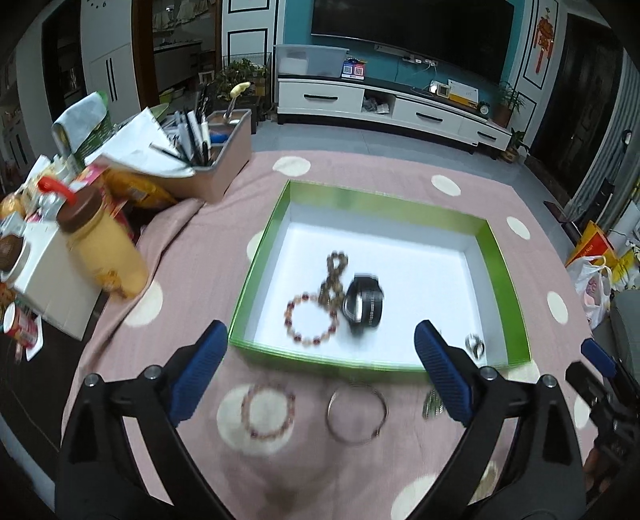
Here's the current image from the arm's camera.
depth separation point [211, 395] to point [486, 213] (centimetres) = 23.0
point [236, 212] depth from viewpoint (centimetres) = 35.2
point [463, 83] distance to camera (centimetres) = 148.8
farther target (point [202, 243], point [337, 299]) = point [202, 243]
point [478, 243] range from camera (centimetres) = 29.5
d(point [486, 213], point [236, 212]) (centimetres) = 47.4
